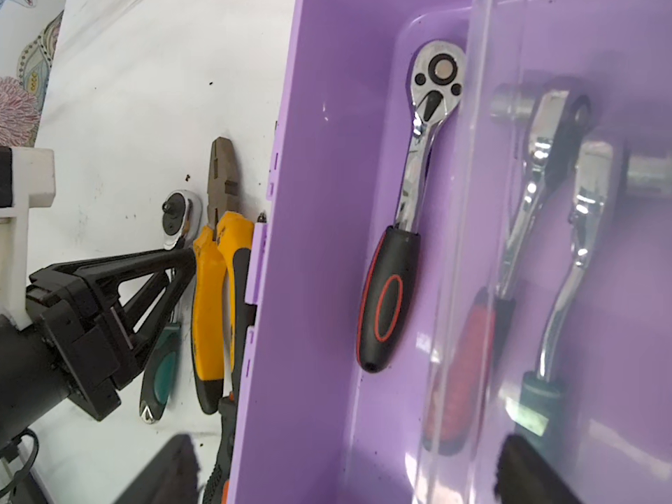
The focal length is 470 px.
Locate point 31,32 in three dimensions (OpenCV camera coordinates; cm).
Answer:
(-37.3, -25.3, 55.6)

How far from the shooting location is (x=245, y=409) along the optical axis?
0.646 ft

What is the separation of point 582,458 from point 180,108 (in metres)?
0.33

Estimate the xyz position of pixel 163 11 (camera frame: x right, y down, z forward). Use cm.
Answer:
(-14.8, -19.5, 38.8)

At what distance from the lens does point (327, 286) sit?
0.22 m

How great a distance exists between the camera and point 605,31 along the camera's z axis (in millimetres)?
177

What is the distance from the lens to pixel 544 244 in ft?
0.60

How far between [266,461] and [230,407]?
0.07m

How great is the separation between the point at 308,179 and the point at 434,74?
7.5cm

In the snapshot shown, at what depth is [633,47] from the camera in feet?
0.56

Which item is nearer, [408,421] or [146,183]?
[408,421]

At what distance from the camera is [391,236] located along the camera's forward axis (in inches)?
8.61

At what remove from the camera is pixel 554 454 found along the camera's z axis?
0.606 feet

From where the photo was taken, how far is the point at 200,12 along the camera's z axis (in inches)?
13.98

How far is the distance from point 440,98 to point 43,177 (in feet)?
0.72

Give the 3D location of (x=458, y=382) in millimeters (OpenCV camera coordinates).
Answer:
(29, 29, 117)

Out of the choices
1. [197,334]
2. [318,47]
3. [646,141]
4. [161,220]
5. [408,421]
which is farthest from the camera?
[161,220]

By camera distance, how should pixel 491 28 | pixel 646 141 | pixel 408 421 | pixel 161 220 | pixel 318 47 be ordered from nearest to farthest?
pixel 491 28, pixel 646 141, pixel 318 47, pixel 408 421, pixel 161 220

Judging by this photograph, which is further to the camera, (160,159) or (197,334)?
(160,159)

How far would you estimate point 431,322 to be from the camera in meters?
0.23

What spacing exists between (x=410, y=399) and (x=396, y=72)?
0.15 metres

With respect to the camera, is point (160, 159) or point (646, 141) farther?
point (160, 159)

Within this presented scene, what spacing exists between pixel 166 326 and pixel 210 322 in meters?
0.06
